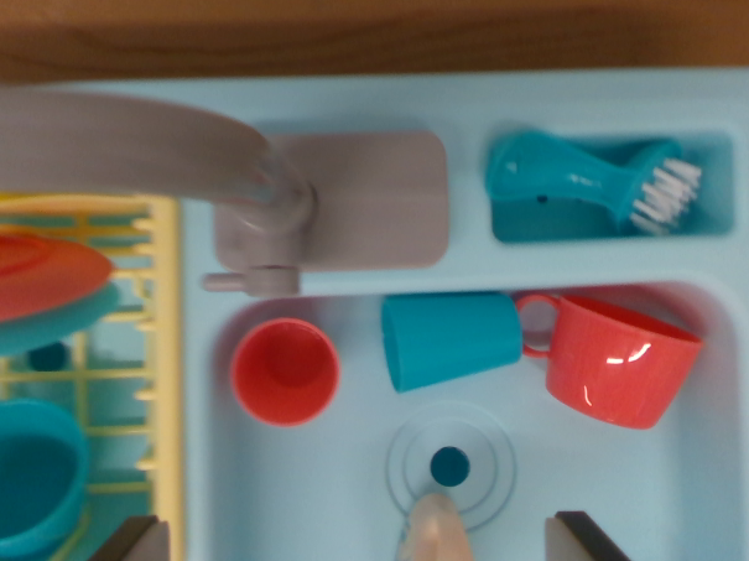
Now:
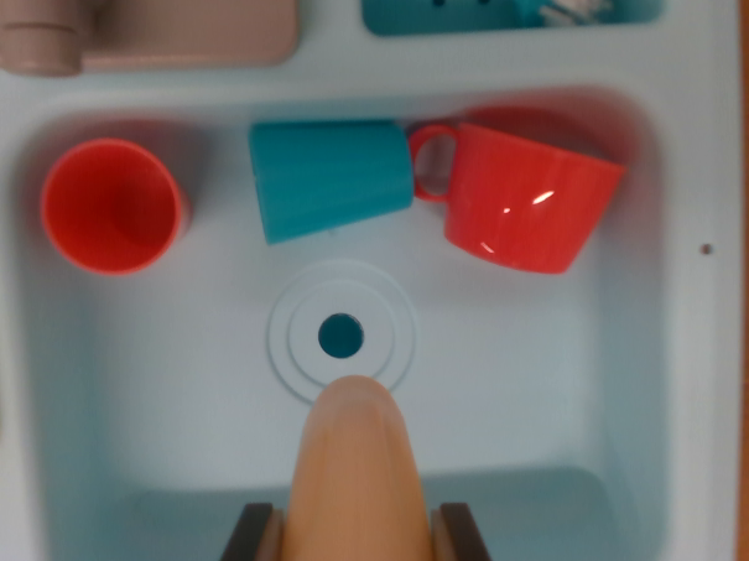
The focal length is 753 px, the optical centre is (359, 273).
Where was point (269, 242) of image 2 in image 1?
[398, 390]
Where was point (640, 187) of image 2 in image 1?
[715, 359]
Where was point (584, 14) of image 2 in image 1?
[668, 220]
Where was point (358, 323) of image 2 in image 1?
[465, 456]
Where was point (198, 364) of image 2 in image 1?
[329, 489]
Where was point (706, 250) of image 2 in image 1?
out of view
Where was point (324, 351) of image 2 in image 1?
[435, 479]
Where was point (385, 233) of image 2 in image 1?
[490, 379]
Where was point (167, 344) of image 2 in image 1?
[304, 471]
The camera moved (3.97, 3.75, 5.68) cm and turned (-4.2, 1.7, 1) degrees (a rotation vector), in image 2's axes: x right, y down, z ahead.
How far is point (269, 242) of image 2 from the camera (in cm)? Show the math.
Match in image 1: (398, 390)
Lens distortion: small
With the camera's turn undone = (398, 390) rotated by (4.2, -1.7, -1) degrees = (377, 333)
Parallax in x = 377 - 269 = 108 px
Pixels from centre = 377 - 359 = 18 px
Depth = (focal length * move right - pixels from centre * move ahead) / parallax = (753 * 3.97 - 18 * 5.68) / 108 = (2989.41 - 102.24) / 108 = 2887.17 / 108 = 26.7 cm
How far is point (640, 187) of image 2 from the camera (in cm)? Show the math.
Match in image 1: (715, 359)
Lens distortion: small
With the camera's turn undone = (715, 359) rotated by (4.2, -1.7, -1) degrees = (687, 297)
Parallax in y = 297 - 187 = 110 px
Pixels from centre = 297 - 273 = 24 px
Depth = (focal length * move down - pixels from centre * move ahead) / parallax = (753 * 3.75 - 24 * 5.68) / 110 = (2823.75 - 136.32) / 110 = 2687.43 / 110 = 24.4 cm
